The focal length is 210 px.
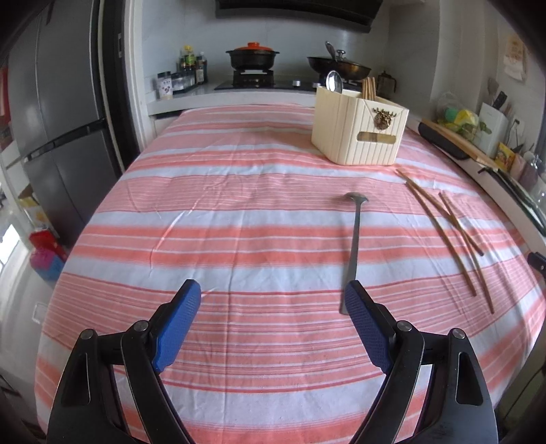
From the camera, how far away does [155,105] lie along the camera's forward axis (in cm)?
60.6

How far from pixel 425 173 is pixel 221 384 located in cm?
50.2

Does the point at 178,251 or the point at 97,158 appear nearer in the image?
the point at 178,251

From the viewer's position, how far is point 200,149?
366 millimetres

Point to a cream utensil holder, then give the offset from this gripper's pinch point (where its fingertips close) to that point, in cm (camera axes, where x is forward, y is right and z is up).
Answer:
[358, 131], offset (17.5, 14.6, 19.2)

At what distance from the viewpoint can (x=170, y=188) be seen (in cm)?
27.6

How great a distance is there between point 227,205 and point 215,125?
338mm

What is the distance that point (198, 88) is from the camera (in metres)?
0.762

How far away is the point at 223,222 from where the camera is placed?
0.231 metres

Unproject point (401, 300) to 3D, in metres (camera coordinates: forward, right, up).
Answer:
(0.164, 0.124, -0.070)

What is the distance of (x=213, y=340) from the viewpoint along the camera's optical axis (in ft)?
0.452

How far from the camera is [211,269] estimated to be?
18.6 centimetres

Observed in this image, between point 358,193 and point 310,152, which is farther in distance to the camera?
point 310,152

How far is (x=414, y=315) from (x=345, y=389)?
3.81 inches

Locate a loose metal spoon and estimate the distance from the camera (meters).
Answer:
(353,249), 0.210 meters

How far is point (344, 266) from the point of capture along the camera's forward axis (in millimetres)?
194

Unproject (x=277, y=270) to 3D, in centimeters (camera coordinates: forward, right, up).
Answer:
(18.9, 0.6, -4.0)

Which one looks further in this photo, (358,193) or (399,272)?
(358,193)

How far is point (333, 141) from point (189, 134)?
0.324 metres

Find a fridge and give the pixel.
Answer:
[57, 136]
